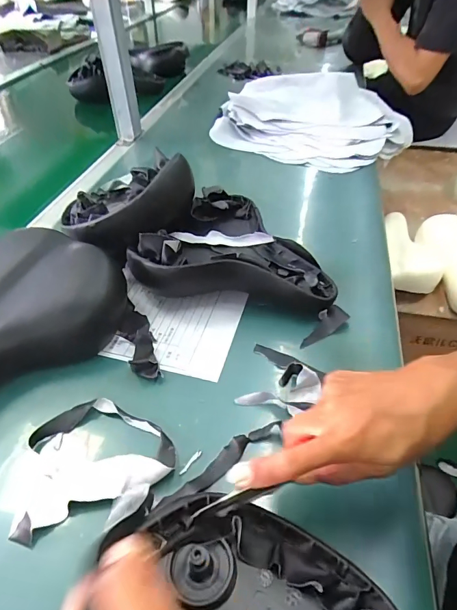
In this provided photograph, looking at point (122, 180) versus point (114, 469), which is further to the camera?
point (122, 180)

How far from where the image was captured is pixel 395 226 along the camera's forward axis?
0.88m

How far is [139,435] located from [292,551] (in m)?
0.16

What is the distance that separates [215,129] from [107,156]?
0.24m

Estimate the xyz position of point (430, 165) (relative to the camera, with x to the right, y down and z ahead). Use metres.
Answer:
(0.635, -0.437, 1.230)

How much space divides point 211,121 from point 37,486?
967mm

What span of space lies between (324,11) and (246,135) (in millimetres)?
1834

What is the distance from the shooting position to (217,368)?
412 mm

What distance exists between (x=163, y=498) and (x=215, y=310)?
8.81 inches

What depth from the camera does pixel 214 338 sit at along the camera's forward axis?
1.458ft

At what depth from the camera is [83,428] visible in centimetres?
35.8

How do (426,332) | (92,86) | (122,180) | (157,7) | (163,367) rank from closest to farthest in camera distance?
(163,367)
(122,180)
(92,86)
(426,332)
(157,7)

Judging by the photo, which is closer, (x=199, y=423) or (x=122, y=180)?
(x=199, y=423)

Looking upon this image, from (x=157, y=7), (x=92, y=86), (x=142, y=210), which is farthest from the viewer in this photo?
(x=157, y=7)

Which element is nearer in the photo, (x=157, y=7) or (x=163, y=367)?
(x=163, y=367)

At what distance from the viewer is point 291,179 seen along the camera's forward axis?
0.80 m

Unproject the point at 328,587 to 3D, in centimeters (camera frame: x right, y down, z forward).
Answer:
(6.1, 17.4, 24.0)

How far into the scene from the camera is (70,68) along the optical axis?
1514mm

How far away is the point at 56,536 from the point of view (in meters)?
0.29

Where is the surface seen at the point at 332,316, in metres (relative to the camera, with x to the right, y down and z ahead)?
(0.121, 0.013, 0.456)

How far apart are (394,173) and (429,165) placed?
16.6 centimetres

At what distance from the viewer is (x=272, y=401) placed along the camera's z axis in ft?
1.26

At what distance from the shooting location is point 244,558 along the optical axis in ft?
0.83
